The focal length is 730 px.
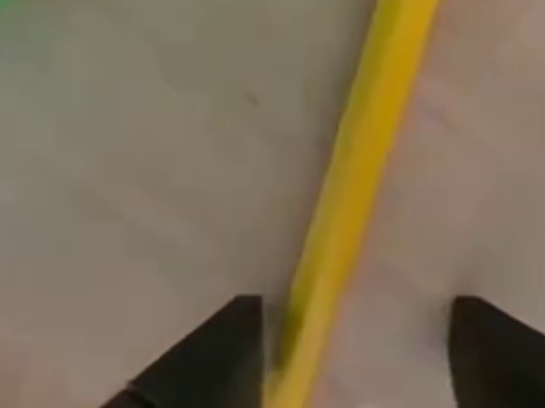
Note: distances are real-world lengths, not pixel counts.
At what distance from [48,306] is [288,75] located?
53 millimetres

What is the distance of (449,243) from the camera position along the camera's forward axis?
102 millimetres

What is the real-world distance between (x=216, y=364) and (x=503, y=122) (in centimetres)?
4.9

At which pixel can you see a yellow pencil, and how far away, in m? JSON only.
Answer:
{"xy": [382, 86], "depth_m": 0.094}

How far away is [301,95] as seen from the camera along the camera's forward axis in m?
0.098

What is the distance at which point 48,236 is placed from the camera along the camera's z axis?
11.1cm

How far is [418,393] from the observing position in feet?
0.365

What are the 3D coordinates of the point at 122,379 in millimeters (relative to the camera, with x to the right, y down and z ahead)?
(-24, 28, 118)

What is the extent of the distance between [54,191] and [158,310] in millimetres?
24

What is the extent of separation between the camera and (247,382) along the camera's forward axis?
85mm

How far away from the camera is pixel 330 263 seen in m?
0.104

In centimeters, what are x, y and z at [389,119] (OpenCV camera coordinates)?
(1.6, -1.1, 9.6)

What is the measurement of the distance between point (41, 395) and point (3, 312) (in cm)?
1.6

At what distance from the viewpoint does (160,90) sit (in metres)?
0.101

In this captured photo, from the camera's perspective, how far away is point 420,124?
0.097 m
